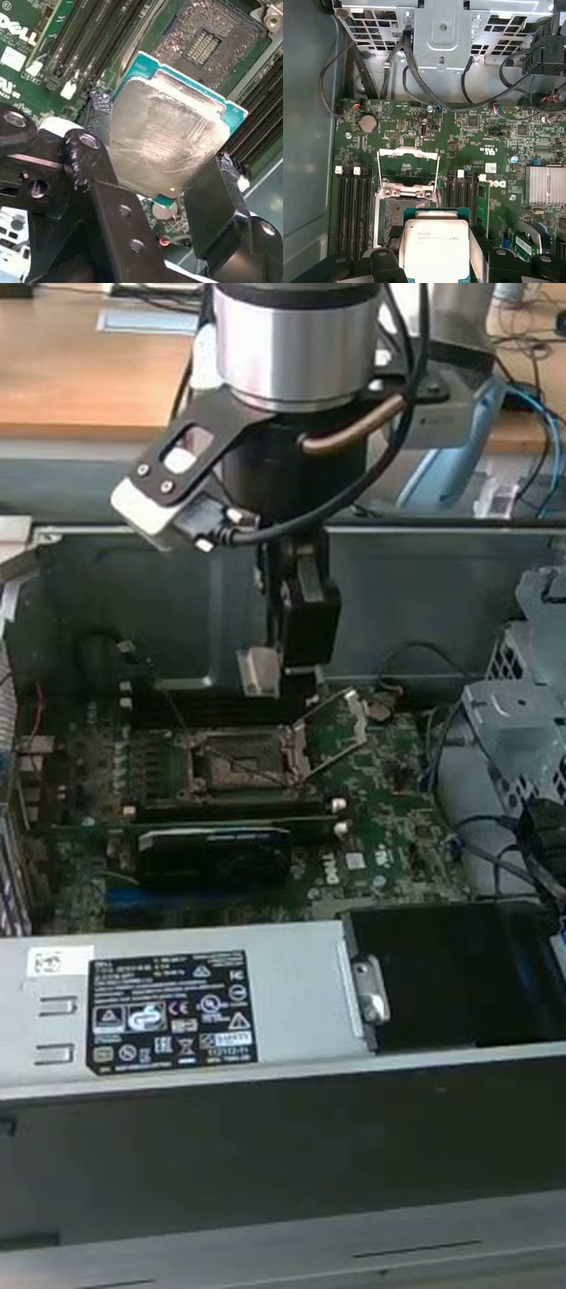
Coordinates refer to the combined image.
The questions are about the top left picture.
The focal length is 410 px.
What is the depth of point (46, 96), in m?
0.266
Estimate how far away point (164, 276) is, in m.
0.075
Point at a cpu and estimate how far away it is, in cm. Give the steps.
Position in the image: (167, 136)
Edge pixels: (112, 105), (207, 160)
Span in pixels = sqrt((207 - 112)^2 + (160 - 105)^2) = 110 px
Actual span ≈ 4.1 cm
Distance = focal length * actual span / span in pixels = 410 * 4.1 / 110 = 15.3 cm
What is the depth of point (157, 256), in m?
0.079
